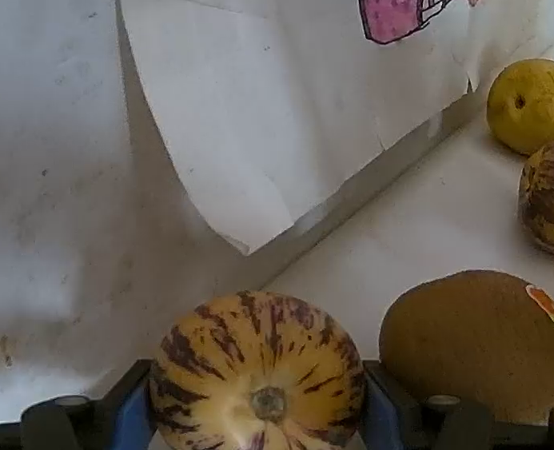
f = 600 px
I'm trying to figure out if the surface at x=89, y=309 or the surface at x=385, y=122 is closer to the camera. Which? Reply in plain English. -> Closer: the surface at x=89, y=309
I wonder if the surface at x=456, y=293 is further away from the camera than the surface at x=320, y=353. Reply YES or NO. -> YES.
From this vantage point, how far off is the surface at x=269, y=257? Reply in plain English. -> 220 millimeters, roughly.
